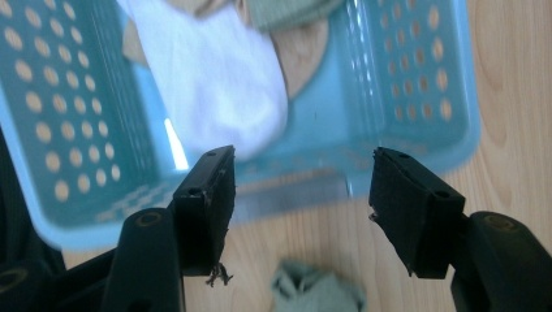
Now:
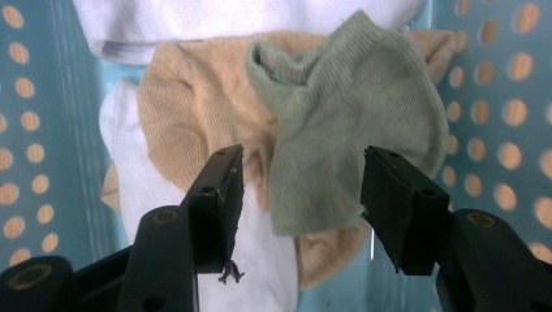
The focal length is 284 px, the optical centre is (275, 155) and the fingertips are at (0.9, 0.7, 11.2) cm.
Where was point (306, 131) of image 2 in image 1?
out of view
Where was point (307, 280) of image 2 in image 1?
[292, 82]
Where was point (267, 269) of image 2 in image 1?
[259, 75]
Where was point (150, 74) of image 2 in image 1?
out of view
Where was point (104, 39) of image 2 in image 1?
out of view
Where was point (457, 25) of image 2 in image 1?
out of view
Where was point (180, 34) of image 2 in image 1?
out of view
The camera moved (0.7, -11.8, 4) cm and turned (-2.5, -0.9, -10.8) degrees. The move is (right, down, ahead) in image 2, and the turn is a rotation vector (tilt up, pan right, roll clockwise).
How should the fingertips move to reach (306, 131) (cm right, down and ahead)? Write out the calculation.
Same point in image 1: out of view, so can't triangulate
Estimated depth ~ 11.9 cm
Right of the camera = (x - centre x) * depth / focal length = (306 - 275) * 11.9 / 284 = 1.3 cm
Down from the camera = (y - centre y) * depth / focal length = (131 - 155) * 11.9 / 284 = -1.0 cm
Offset = (right, down, depth) - fingertips = (1.3, -1.0, 11.9) - (0.9, 0.7, 11.2) = (0.4, -1.7, 0.7) cm
Is that point where the fingertips would close? maybe
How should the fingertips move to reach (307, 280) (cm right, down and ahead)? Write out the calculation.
Same point in image 1: (292, 82)
Lens distortion: small
Without the rotation = (292, 82) rotated by (2.5, 0.9, 10.8) degrees = (311, 74)
Parallax in y = 74 - 280 = -206 px
Pixels from centre = 74 - 155 = -81 px
Depth = (focal length * move down - pixels from centre * move ahead) / parallax = (284 * (-11.8) - (-81) * 4) / (-206) = (-3351.2 - (-324)) / (-206) = -3027.2 / (-206) = 14.7 cm
Right of the camera = (x - centre x) * depth / focal length = (307 - 275) * 14.7 / 284 = 1.7 cm
Down from the camera = (y - centre y) * depth / focal length = (280 - 155) * 14.7 / 284 = 6.5 cm
Offset = (right, down, depth) - fingertips = (1.7, 6.5, 14.7) - (0.9, 0.7, 11.2) = (0.8, 5.8, 3.5) cm
Is that point where the fingertips would close? no
